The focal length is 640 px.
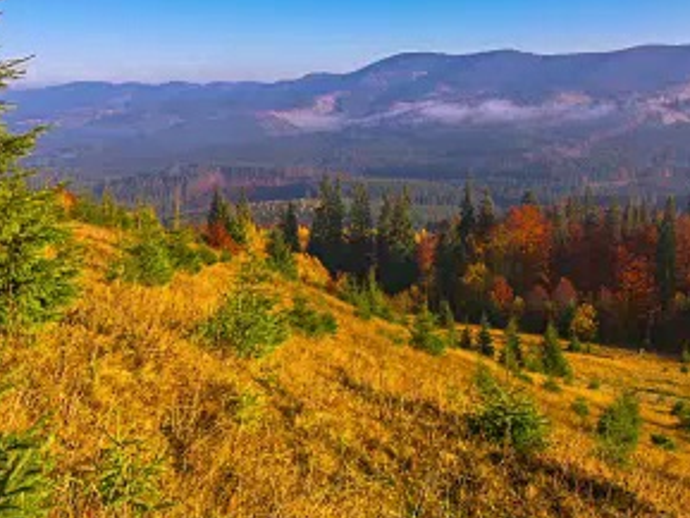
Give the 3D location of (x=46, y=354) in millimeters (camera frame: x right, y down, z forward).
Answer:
(-4483, 1459, 9629)

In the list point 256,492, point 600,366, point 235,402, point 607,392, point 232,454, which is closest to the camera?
point 256,492

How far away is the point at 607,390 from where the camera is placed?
4437 centimetres

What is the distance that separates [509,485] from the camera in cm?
965

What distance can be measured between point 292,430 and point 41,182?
5375 millimetres

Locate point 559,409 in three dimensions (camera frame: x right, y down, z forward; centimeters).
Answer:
(929, 657, 2744)

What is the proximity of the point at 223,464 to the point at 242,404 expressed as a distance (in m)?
2.22

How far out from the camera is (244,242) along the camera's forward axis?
46797 mm

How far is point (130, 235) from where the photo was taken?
27979 mm

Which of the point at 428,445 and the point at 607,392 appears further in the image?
the point at 607,392

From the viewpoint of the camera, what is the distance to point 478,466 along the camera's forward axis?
10248 millimetres

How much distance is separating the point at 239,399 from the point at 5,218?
4.33m

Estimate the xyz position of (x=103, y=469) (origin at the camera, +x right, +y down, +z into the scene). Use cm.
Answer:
(-219, 193, 580)

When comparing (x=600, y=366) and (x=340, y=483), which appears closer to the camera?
(x=340, y=483)

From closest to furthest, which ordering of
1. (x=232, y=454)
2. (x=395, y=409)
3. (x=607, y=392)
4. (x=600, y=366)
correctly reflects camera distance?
(x=232, y=454) < (x=395, y=409) < (x=607, y=392) < (x=600, y=366)

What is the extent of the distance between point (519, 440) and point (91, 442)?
24.2 feet

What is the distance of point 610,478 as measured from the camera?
10.7 metres

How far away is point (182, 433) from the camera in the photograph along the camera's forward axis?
28.0 feet

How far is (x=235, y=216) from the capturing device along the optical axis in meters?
61.0

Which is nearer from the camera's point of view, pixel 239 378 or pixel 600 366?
pixel 239 378

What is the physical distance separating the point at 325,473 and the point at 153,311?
7.86 meters

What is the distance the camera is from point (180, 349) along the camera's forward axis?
12.0m

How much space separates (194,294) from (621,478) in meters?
12.9
